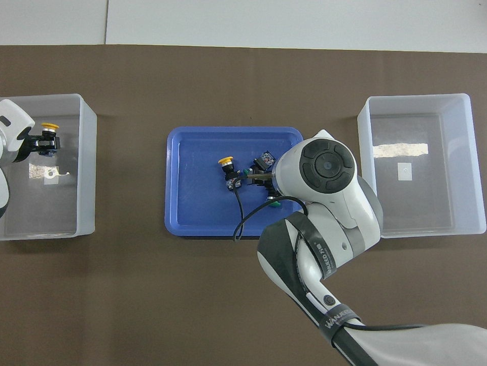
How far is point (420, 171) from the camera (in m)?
0.888
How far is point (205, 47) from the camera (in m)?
0.928
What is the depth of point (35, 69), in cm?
92.4
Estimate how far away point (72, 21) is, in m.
0.941
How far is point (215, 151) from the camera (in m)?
0.889
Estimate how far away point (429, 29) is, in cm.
94.8
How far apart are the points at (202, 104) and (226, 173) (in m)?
0.196
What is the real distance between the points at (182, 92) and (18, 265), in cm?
58.8
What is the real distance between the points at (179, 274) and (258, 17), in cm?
70.9
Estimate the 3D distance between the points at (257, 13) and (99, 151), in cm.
55.8
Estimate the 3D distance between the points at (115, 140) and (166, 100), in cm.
16.6
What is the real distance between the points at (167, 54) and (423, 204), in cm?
77.1
